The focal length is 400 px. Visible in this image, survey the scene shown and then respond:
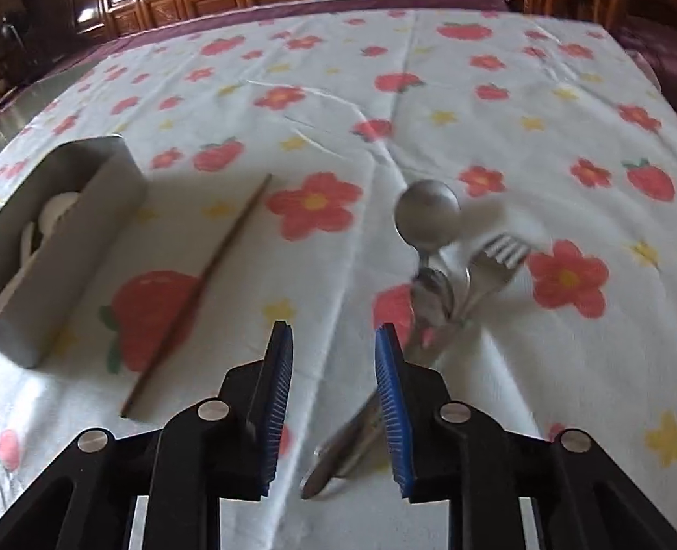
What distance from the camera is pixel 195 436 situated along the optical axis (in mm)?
71

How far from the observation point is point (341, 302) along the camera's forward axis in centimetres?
22.9

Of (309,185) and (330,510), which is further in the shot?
(309,185)

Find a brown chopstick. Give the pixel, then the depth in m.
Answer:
[204,280], 0.254 m

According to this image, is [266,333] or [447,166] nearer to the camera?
[266,333]

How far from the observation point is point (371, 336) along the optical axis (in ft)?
0.698

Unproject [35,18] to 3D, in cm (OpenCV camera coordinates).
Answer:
(-153.1, -123.6, 124.9)

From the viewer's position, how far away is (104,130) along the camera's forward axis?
0.437 metres

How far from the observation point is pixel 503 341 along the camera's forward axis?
0.198 m

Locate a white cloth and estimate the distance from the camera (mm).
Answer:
(466, 112), 331 mm

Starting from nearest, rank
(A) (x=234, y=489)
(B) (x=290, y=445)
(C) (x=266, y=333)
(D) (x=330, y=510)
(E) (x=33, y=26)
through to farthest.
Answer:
(A) (x=234, y=489) → (D) (x=330, y=510) → (B) (x=290, y=445) → (C) (x=266, y=333) → (E) (x=33, y=26)

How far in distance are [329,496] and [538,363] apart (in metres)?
0.122

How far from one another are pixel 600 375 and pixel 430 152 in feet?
0.679

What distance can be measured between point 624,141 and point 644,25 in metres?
0.911

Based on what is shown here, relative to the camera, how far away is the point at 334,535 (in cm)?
15.3

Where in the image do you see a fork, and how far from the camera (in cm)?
[492, 267], 21.7 cm

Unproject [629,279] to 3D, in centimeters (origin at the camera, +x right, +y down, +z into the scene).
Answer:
(18.2, 0.7, 20.2)

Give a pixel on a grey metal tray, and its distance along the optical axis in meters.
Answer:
(102, 215), 0.276 meters

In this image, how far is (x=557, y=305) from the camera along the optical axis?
204mm

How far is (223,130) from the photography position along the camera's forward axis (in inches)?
14.53

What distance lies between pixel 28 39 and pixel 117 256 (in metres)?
1.911
